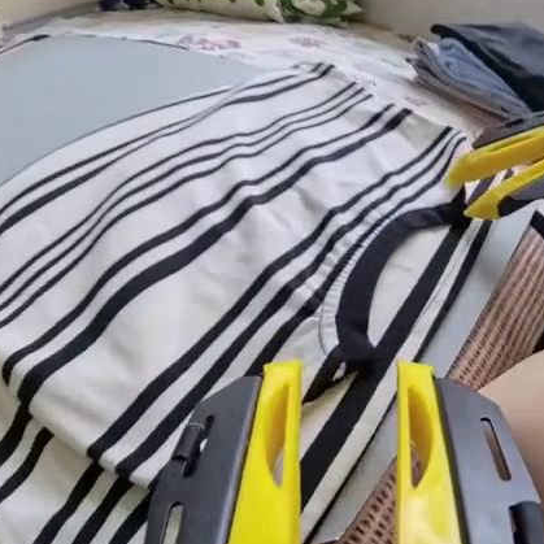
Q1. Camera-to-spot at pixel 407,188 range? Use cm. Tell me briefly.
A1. Depth: 42.1 centimetres.

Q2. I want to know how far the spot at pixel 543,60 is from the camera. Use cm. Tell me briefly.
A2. Depth: 67.8 centimetres.

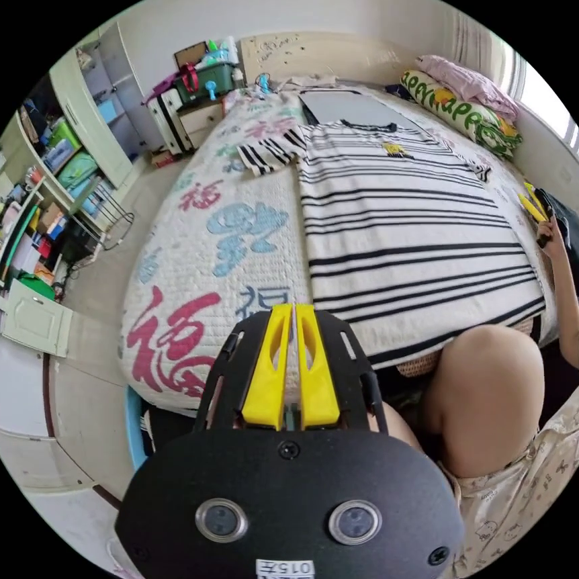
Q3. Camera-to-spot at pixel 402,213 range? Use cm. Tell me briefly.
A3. Depth: 37.2 centimetres.

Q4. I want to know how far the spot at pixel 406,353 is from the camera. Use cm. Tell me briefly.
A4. Depth: 26.7 centimetres.

